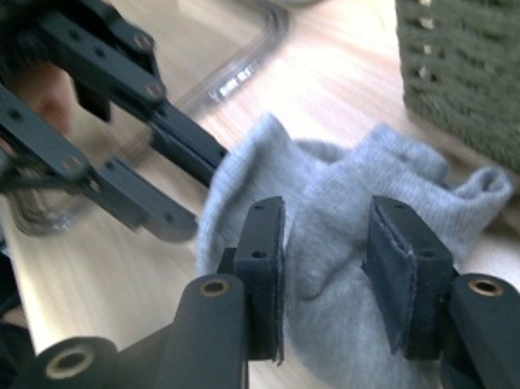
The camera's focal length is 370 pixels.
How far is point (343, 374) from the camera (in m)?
0.10
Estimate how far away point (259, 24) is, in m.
0.23
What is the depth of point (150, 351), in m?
0.06
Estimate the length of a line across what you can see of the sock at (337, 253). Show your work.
Physical size ≈ 7.9 cm
Opposite edges: (299, 357), (385, 126)
Size in pixels = sqrt((385 - 299)^2 + (357 - 126)^2) = 246 px
